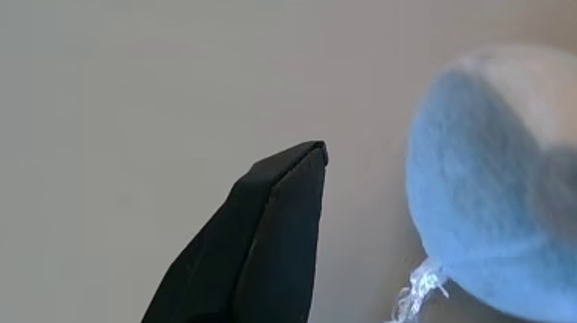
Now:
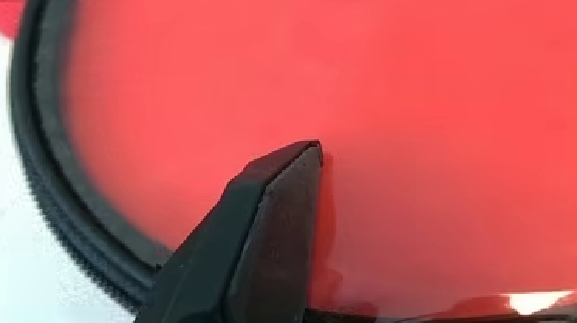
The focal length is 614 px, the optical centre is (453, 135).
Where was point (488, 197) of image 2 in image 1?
out of view
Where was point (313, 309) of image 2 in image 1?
out of view
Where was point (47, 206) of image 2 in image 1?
out of view
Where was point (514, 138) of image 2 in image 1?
out of view
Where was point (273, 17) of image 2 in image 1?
out of view
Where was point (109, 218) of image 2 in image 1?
out of view
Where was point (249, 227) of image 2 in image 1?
on the gripper
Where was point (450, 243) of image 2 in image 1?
out of view
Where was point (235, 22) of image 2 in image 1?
out of view
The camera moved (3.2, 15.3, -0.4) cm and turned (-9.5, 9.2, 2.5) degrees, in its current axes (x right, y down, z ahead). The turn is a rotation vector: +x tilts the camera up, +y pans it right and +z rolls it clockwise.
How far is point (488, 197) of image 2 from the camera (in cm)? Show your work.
Same point in image 1: out of view, so can't triangulate
Depth by eye: about 12.2 cm
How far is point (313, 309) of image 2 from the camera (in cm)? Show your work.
Same point in image 1: out of view, so can't triangulate
Depth by eye: about 11.3 cm
